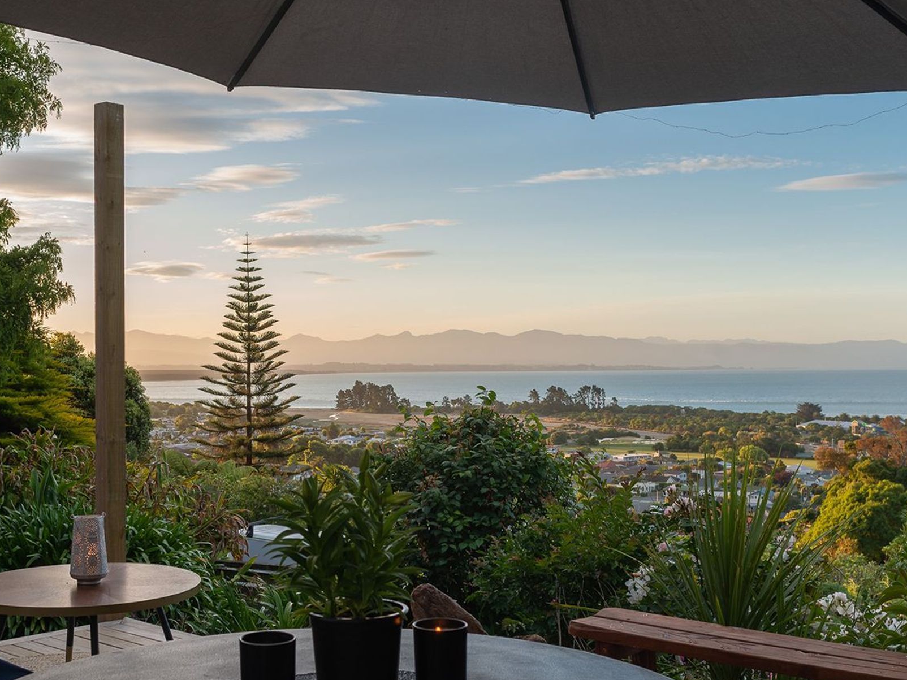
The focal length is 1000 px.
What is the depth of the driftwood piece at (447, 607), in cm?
435.5
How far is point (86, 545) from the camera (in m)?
3.416
